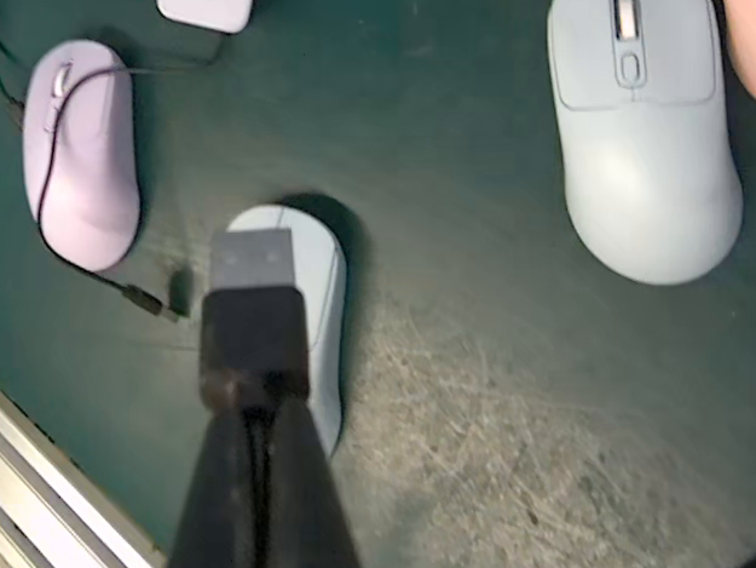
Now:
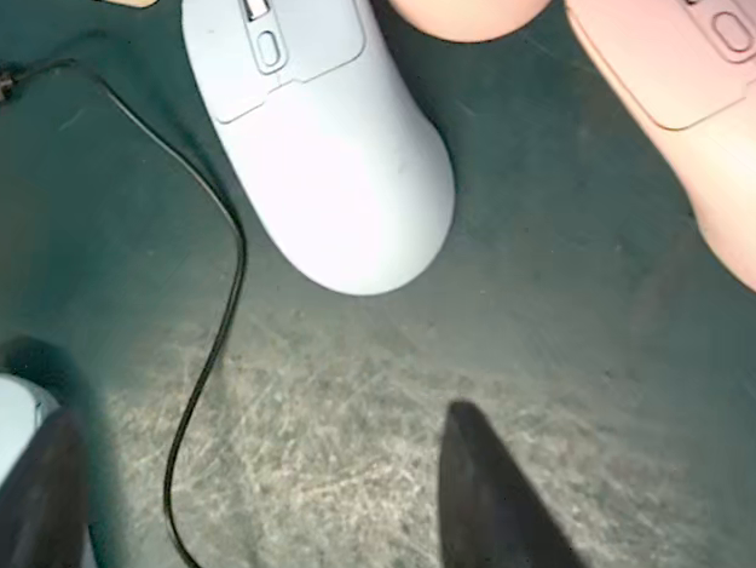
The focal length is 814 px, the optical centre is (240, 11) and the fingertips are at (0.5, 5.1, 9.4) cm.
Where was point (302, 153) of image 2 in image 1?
[627, 156]
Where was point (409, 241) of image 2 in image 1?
[685, 255]
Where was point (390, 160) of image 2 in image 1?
[698, 190]
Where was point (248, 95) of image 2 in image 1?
[601, 95]
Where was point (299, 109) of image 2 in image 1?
[639, 122]
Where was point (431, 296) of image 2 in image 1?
[684, 303]
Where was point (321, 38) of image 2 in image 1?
[678, 76]
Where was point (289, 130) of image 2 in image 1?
[624, 134]
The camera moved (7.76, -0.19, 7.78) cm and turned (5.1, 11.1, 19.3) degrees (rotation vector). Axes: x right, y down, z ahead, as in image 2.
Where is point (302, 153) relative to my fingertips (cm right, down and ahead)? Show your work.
In image 1: (627, 156)
Lens distortion: small
Without the rotation = (627, 156) rotated by (-5.1, -11.1, -19.3) degrees = (489, 114)
Disparity in x = 489 - 302 = 187 px
Pixels from centre = 489 - 240 = 249 px
Depth = (focal length * move right - pixels from centre * move ahead) / disparity = (814 * 7.76 - 249 * 7.78) / 187 = (6316.64 - 1937.22) / 187 = 4379.42 / 187 = 23.4 cm
Right of the camera: about 1.8 cm
Down from the camera: about 3.8 cm
From the fingertips = (right, down, depth) - fingertips = (1.8, 3.8, 23.4) - (0.5, 5.1, 9.4) = (1.3, -1.3, 14.0) cm
Between the fingers? no
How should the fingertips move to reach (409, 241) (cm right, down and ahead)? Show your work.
In image 1: (685, 255)
Lens distortion: small
Without the rotation = (685, 255) rotated by (-5.1, -11.1, -19.3) degrees = (569, 183)
Disparity in x = 569 - 409 = 160 px
Pixels from centre = 569 - 240 = 329 px
Depth = (focal length * move right - pixels from centre * move ahead) / disparity = (814 * 7.76 - 329 * 7.78) / 160 = (6316.64 - 2559.62) / 160 = 3757.02 / 160 = 23.5 cm
Right of the camera: about 4.9 cm
Down from the camera: about 6.2 cm
From the fingertips = (right, down, depth) - fingertips = (4.9, 6.2, 23.5) - (0.5, 5.1, 9.4) = (4.4, 1.1, 14.1) cm
Between the fingers? no
